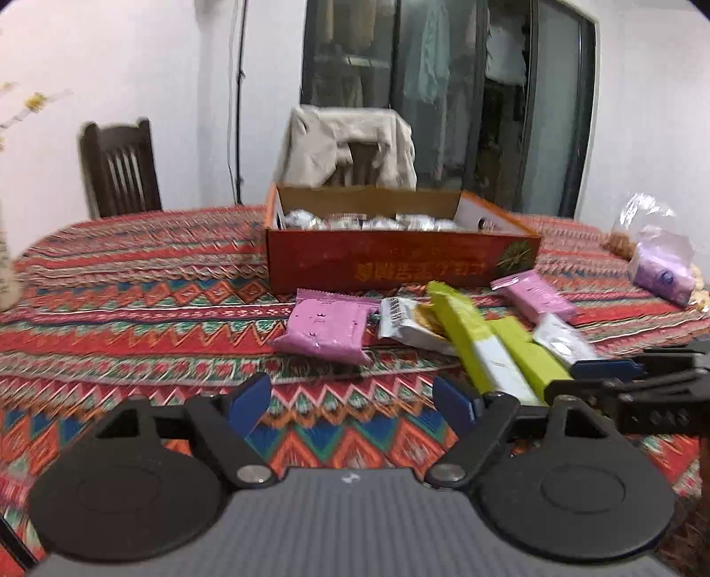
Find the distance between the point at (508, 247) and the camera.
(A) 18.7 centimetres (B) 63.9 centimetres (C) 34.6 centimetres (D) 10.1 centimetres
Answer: C
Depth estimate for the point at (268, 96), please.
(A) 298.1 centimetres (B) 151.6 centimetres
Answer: B
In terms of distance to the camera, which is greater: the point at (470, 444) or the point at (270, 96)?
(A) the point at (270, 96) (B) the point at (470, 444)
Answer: A
